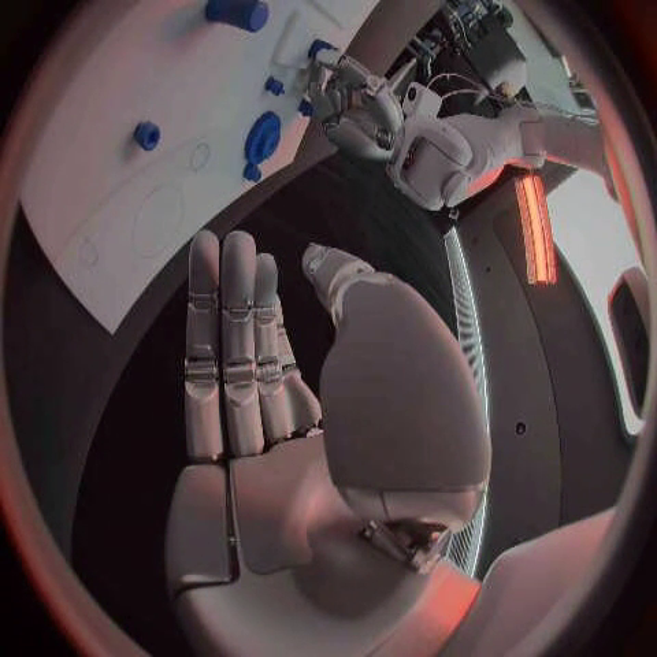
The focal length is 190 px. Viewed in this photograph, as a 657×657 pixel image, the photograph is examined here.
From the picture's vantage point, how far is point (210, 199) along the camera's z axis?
0.598 feet

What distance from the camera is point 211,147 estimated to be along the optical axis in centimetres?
13.0

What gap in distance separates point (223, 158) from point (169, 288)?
0.162 m

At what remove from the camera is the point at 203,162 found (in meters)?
0.133

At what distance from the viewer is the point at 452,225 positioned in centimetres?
217.9

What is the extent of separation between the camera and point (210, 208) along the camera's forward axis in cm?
19.4

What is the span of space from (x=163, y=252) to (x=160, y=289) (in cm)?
6.5

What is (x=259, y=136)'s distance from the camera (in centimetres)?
16.9

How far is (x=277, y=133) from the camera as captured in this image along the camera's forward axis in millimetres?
187

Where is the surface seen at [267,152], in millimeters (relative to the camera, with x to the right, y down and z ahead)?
(-74, -187, 197)

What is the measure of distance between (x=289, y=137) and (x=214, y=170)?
0.562ft

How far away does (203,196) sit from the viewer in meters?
0.166

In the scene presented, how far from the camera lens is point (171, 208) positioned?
0.131 metres

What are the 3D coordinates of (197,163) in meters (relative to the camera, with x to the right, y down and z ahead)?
(-0.122, -0.129, 0.128)

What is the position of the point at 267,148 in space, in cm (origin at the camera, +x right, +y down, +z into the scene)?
(-7.2, -18.7, 19.0)
